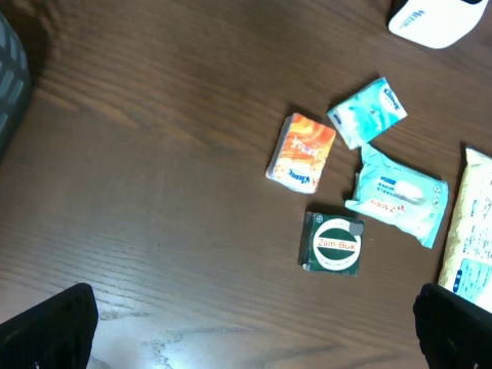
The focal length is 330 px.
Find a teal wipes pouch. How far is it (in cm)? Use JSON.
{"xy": [401, 196], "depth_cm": 37.0}
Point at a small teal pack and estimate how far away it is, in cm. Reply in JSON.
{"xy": [365, 116], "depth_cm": 36.7}
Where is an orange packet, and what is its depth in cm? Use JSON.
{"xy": [305, 139], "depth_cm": 35.1}
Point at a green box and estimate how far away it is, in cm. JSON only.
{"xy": [333, 232], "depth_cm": 36.0}
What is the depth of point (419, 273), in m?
0.41
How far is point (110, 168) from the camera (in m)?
0.34
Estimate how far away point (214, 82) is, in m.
0.36
